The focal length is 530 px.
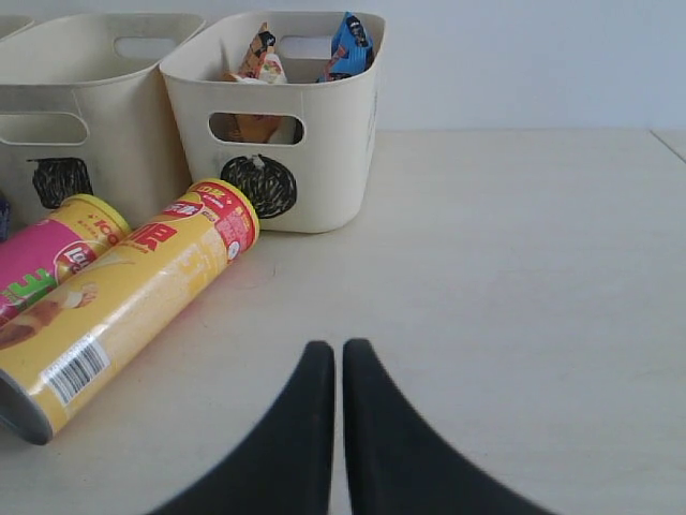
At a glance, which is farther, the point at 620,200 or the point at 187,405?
the point at 620,200

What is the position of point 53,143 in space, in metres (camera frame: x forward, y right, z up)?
(0.436, -0.236, 0.076)

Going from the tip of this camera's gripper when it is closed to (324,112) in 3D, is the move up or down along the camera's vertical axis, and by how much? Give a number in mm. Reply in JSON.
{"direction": "up", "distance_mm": 128}

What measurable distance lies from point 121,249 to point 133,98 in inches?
5.63

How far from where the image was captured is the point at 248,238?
0.426 metres

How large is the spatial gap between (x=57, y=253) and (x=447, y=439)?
279 millimetres

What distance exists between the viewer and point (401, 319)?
39.5 cm

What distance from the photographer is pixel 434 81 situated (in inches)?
25.35

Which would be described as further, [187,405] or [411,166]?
[411,166]

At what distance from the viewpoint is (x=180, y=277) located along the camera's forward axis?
36.0cm

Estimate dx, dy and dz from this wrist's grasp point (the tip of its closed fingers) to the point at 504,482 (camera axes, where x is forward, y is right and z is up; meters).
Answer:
(0.169, 0.089, -0.101)

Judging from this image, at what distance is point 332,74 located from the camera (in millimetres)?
474

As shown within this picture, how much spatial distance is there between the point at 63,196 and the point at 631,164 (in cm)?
58.1

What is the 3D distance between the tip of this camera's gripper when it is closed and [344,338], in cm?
26.3

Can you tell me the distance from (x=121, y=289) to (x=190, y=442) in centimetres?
10.1

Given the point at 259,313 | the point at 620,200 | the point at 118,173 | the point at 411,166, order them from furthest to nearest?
the point at 411,166
the point at 620,200
the point at 118,173
the point at 259,313

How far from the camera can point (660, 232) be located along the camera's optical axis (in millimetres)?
482

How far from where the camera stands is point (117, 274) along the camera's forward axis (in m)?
0.333

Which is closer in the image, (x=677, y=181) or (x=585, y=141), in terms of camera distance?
(x=677, y=181)

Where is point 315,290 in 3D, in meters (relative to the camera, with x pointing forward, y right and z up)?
(0.423, -0.021, -0.043)

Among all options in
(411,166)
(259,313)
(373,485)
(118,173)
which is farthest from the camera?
(411,166)

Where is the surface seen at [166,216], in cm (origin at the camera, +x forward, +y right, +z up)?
(38.5, -12.7, 1.5)

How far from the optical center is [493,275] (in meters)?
0.436

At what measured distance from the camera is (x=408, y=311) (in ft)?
1.316

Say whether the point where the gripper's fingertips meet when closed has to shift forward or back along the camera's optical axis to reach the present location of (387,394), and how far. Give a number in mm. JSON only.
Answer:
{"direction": "back", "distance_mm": 29}

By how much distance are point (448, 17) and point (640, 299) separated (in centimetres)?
36.8

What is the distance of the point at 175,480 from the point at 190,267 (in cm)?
13.6
